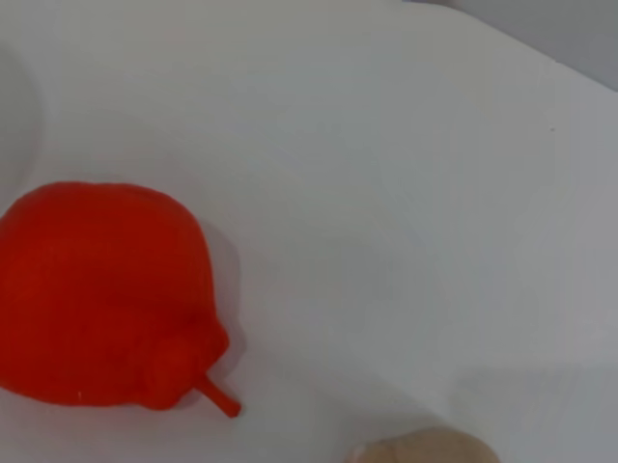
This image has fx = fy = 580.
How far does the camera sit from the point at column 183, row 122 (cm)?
Roughly 28.1cm.

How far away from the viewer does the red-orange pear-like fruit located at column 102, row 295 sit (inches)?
Roughly 7.8in.

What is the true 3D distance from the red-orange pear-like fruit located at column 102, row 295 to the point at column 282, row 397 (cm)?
Somewhere around 8.4cm.

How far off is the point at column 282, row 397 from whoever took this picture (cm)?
Maybe 23.7cm.

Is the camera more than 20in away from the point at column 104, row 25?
no

